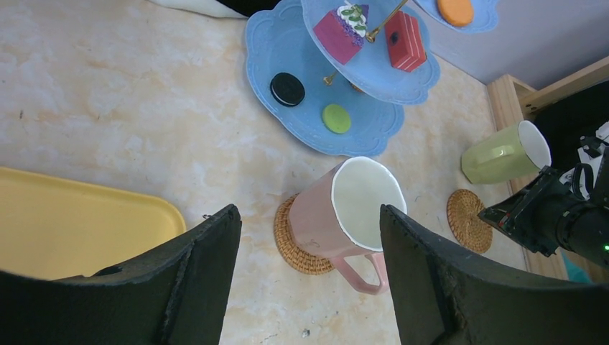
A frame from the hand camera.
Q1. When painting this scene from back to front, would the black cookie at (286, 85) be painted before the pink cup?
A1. yes

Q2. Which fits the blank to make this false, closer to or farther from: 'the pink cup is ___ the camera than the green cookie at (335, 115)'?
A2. farther from

